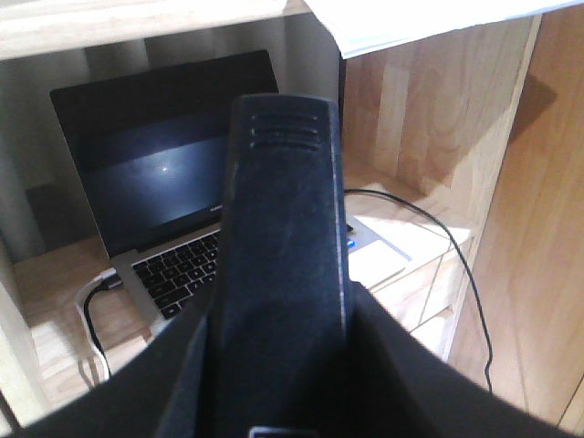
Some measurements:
- Depth to the surface at [550, 164], please. In millimetres, please.
= 592
- What's the distance to the surface at [526, 131] from the camera position? In millimetres, please.
= 600
- distance camera the surface at [254, 406]
In millimetres, please.
= 88
- Distance of the surface at [88, 362] from camera < 310 millimeters? Answer yes or no.
= no
- Give the depth of the surface at [215, 129] relative to the camera. In millimetres, please.
= 658
